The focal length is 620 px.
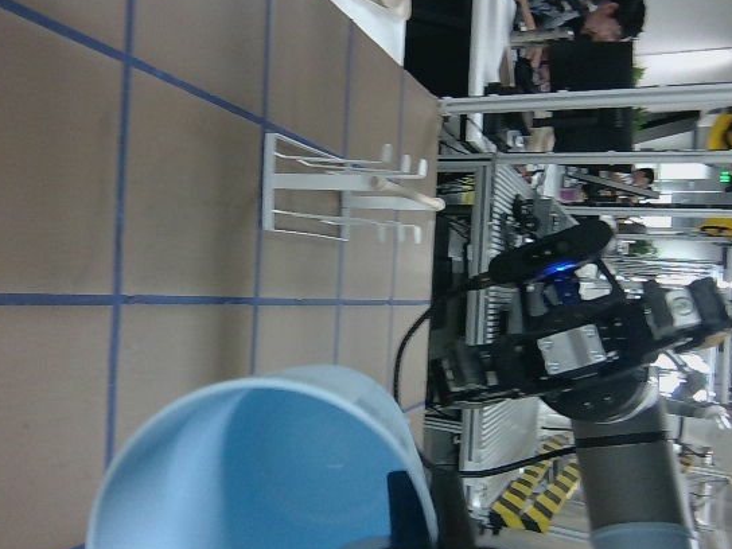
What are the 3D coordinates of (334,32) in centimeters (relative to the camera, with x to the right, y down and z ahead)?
(-5.0, -38.2, 99.5)

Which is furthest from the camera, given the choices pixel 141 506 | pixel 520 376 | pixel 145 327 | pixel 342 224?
pixel 342 224

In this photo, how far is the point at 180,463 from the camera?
189mm

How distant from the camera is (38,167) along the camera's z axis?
1.769 feet

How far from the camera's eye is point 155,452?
175 millimetres

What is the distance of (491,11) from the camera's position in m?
2.190

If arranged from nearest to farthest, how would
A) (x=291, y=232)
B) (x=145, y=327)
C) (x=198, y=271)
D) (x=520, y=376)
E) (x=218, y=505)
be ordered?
(x=218, y=505) < (x=520, y=376) < (x=145, y=327) < (x=198, y=271) < (x=291, y=232)

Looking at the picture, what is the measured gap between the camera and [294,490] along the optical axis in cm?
23.2

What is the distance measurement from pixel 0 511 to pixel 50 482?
0.049 metres

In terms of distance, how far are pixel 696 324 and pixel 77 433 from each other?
0.537 m

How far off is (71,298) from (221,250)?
8.56 inches

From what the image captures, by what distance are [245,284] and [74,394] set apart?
0.277 meters

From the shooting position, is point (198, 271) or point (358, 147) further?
point (358, 147)

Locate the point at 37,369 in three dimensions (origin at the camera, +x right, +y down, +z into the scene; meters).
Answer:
(-0.289, 0.083, 0.550)

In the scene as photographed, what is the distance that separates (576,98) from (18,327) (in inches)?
46.85

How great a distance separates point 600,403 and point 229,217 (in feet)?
1.739

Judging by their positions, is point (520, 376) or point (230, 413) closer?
point (230, 413)

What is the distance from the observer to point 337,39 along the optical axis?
1006mm

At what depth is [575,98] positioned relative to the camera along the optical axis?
1353 mm

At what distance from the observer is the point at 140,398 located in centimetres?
66.1

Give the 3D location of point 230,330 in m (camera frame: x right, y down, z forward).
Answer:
(-0.171, 0.071, 0.793)

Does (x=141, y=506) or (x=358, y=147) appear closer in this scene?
(x=141, y=506)

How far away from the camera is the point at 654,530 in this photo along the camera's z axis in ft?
1.481
